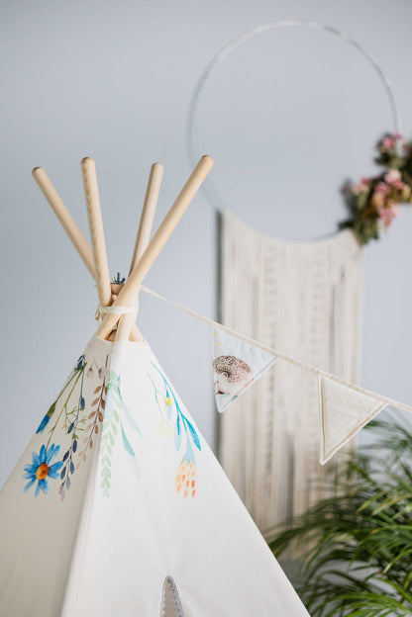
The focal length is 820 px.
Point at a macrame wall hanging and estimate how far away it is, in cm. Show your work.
Pixel: (286, 321)
Opposite edges: (278, 523), (294, 21)
Size in pixels = sqrt((294 - 278)**2 + (523 - 21)**2) = 502 px
Real size ~ 126.0 cm
Depth = focal length * real size / size in pixels = 820 * 126.0 / 502 = 205.8 cm
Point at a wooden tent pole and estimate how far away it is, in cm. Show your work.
Pixel: (157, 243)
Opposite edges: (100, 336), (209, 156)
Size in pixels = sqrt((209 - 100)**2 + (336 - 156)**2) = 210 px
Real size ~ 36.2 cm
Depth = focal length * real size / size in pixels = 820 * 36.2 / 210 = 141.4 cm
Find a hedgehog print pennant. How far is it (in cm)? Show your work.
Pixel: (236, 366)
Opposite edges: (224, 410), (242, 340)
Size in pixels = sqrt((242 - 224)**2 + (410 - 340)**2) = 72 px
Real size ~ 13.3 cm
Depth = focal length * real size / size in pixels = 820 * 13.3 / 72 = 151.5 cm
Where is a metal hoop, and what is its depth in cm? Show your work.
Pixel: (250, 36)
Opposite edges: (188, 115), (364, 49)
Size in pixels = sqrt((364 - 188)**2 + (115 - 49)**2) = 188 px
Real size ~ 45.1 cm
Depth = focal length * real size / size in pixels = 820 * 45.1 / 188 = 196.7 cm
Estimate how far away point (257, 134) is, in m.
2.021
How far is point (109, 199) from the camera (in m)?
1.892
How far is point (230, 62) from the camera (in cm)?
198.1
